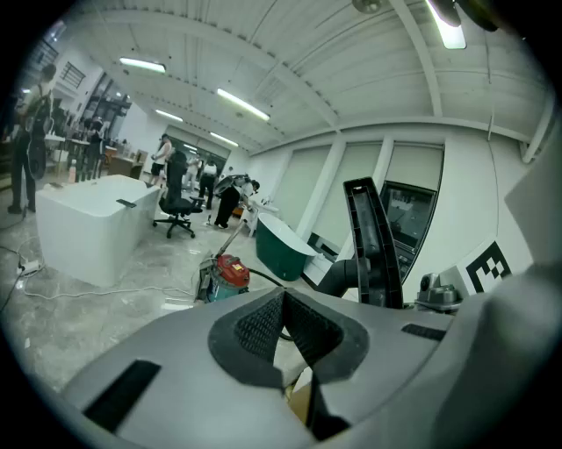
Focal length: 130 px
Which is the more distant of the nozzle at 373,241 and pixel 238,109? Pixel 238,109.
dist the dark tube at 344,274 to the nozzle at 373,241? 0.05 m.
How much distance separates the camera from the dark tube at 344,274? 0.15 m.
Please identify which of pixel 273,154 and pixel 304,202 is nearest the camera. Pixel 304,202.
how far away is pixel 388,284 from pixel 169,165 2.14 m.
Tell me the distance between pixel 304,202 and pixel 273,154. 2.52 m.
